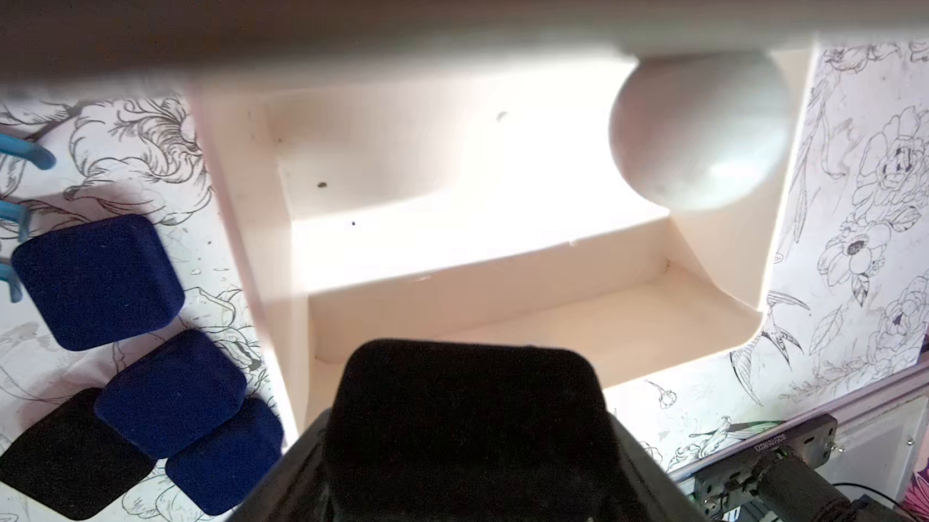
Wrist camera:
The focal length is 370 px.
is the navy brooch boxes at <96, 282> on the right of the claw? nope
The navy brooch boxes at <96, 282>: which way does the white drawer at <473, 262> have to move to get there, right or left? left
